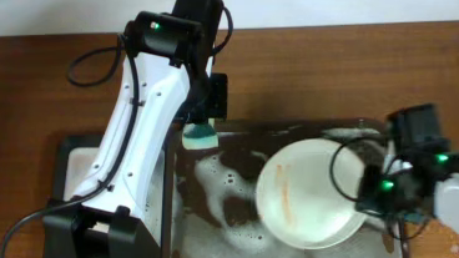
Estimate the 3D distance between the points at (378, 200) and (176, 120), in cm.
30.5
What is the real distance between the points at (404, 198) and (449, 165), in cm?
12.1
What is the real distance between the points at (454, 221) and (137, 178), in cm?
33.1
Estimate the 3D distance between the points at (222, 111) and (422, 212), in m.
0.318
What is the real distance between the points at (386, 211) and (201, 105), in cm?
29.6
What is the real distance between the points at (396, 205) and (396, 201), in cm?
0.8
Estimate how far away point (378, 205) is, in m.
0.801
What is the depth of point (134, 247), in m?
0.528
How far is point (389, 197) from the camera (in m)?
0.776
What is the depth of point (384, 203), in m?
0.794
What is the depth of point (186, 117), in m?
0.788
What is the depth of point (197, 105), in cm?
76.2
